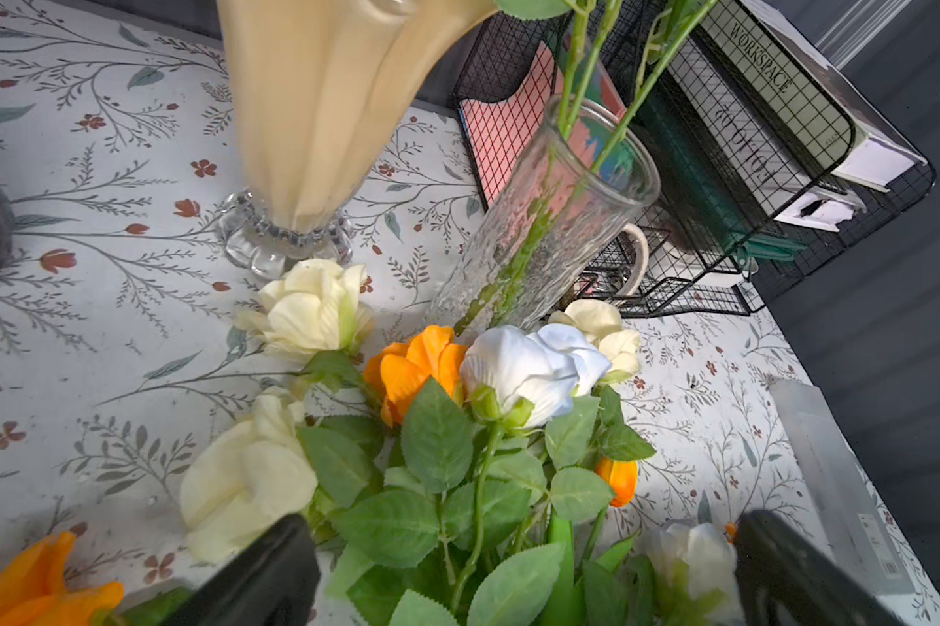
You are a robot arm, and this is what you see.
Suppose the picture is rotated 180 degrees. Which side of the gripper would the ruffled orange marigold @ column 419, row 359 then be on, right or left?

Right.

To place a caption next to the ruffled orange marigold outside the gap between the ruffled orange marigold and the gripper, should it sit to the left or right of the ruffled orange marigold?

Left.

